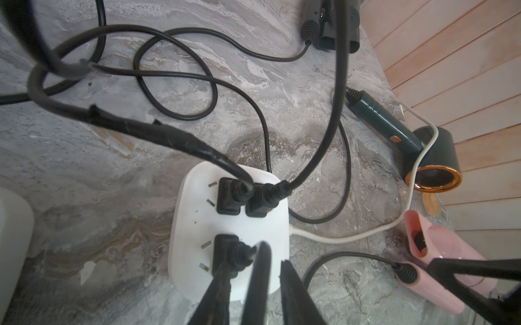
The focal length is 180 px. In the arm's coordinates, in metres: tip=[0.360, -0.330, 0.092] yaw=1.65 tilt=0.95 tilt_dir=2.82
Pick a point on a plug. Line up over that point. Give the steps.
Plug: at (225, 253)
Spot straight below the gripper: (255, 269)
Error right in the picture ≈ -0.007 m
Error up in the picture ≈ 0.007 m
Picture right, in the arm's axes = (cos(yaw), sin(yaw)) = (cos(1.65), sin(1.65)) = (-0.079, 0.997)
Picture up, in the arm's axes = (-sin(yaw), cos(yaw)) = (-0.997, -0.079)
Move = error right × picture right + error up × picture up = -0.007 × (-0.079, 0.997) + 0.007 × (-0.997, -0.079) = (-0.006, -0.008) m
Target = tip + move = (0.360, -0.330) + (-0.006, -0.008) = (0.354, -0.338) m
Distance to move = √((-0.006)² + (-0.008)²) = 0.010 m
Already lined up (within 0.02 m)? 0.010 < 0.02, so yes
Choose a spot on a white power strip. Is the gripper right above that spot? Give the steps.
White power strip: at (197, 225)
Spot straight below the gripper: (255, 269)
Error right in the picture ≈ -0.023 m
Error up in the picture ≈ 0.023 m
Picture right, in the arm's axes = (cos(yaw), sin(yaw)) = (cos(1.65), sin(1.65)) = (-0.079, 0.997)
Picture up, in the arm's axes = (-sin(yaw), cos(yaw)) = (-0.997, -0.079)
Move = error right × picture right + error up × picture up = -0.023 × (-0.079, 0.997) + 0.023 × (-0.997, -0.079) = (-0.021, -0.025) m
Target = tip + move = (0.360, -0.330) + (-0.021, -0.025) = (0.339, -0.355) m
Distance to move = √((-0.021)² + (-0.025)²) = 0.033 m
Lined up (within 0.02 m)? 0.033 ≥ 0.02, so no
